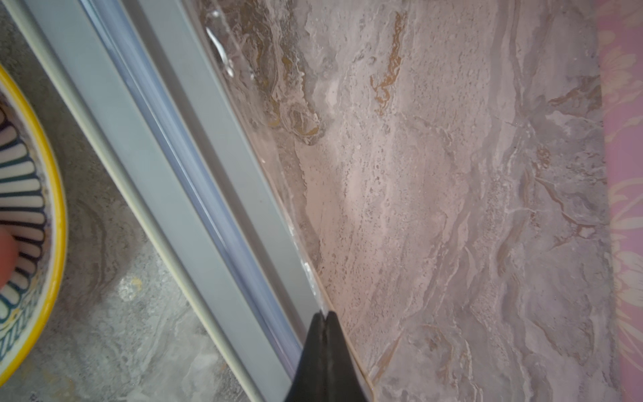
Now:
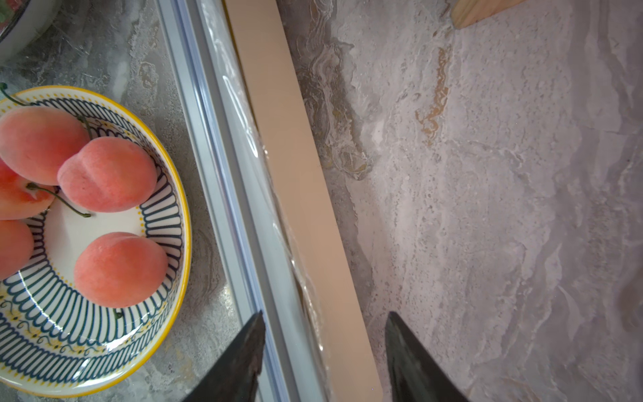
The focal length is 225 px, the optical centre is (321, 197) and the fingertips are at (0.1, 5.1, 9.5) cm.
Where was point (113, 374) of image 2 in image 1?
out of view
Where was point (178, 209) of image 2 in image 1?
[34, 167]
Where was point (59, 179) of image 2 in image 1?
out of view
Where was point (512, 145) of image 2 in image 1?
[446, 124]
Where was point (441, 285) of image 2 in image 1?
[382, 252]
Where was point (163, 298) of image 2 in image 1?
[12, 305]
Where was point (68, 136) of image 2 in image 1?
out of view
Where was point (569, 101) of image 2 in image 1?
[487, 91]
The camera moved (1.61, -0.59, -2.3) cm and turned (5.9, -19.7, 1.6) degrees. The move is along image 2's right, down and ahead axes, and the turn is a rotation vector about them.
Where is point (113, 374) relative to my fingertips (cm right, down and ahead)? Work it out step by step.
Same point in image 1: out of view, so can't triangulate
Depth ≈ 15.8 cm
Right of the camera ≈ -14.6 cm
Down from the camera ≈ 11.6 cm
From the fingertips = (right, down, depth) - fingertips = (-14.6, 11.6, 15.8) - (0.1, 5.1, 9.5) = (-14.7, 6.5, 6.3) cm
Is that point where the fingertips would close? no
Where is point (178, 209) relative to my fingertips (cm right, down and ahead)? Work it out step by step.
Same point in image 1: (34, 167)
Lens distortion: small
Without the rotation = (34, 167) rotated by (-5.9, 19.7, -1.6) degrees = (180, 200)
Parallax in y = 200 - 209 = -9 px, too small to triangulate
Depth ≈ 17.7 cm
Right of the camera = (x - centre x) × depth / focal length = (178 - 321) × 17.7 / 225 = -11.2 cm
Down from the camera = (y - centre y) × depth / focal length = (209 - 197) × 17.7 / 225 = 0.9 cm
From the fingertips = (right, down, depth) - fingertips = (-11.2, 0.9, 17.7) - (0.1, 5.1, 9.5) = (-11.3, -4.2, 8.2) cm
Is that point where the fingertips would close? no
